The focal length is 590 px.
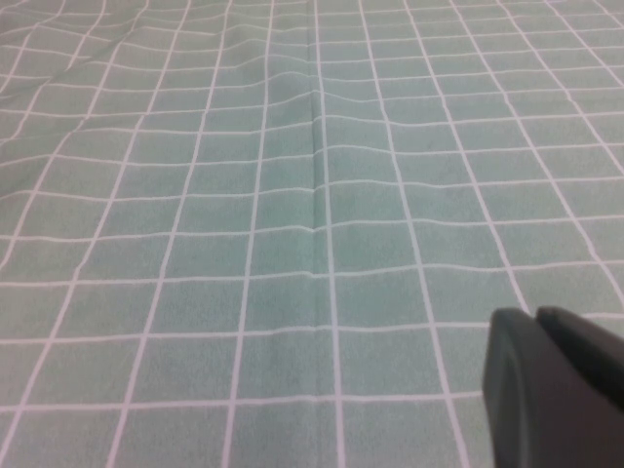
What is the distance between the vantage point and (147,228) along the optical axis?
360 mm

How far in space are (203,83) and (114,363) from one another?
291mm

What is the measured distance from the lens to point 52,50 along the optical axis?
562mm

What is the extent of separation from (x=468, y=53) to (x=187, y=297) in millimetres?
342

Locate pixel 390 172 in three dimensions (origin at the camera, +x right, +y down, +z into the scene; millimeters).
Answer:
(56, -44, 381)

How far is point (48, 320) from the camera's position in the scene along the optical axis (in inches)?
12.07

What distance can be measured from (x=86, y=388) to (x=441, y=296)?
17.4cm

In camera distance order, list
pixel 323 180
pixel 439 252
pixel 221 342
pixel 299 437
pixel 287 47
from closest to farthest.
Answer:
1. pixel 299 437
2. pixel 221 342
3. pixel 439 252
4. pixel 323 180
5. pixel 287 47

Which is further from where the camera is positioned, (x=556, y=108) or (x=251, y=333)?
(x=556, y=108)

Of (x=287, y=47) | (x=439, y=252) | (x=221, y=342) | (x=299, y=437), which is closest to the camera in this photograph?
(x=299, y=437)

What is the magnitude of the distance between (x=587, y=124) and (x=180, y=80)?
1.051ft

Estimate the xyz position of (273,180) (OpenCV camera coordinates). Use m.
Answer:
(-0.020, -0.039, 0.387)

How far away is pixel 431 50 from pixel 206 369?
0.367m

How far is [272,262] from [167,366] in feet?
0.271

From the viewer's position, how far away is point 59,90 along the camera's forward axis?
49.9 centimetres

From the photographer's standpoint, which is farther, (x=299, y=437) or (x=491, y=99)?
(x=491, y=99)

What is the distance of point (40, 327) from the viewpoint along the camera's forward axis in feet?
0.995

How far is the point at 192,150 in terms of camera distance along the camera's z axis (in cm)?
42.3

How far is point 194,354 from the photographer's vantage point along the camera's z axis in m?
0.283

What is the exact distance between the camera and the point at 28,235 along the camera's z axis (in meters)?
0.359

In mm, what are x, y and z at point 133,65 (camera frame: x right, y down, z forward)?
(-153, -157, 531)

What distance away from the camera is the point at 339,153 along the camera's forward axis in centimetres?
40.0

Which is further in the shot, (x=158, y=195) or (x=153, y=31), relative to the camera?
(x=153, y=31)
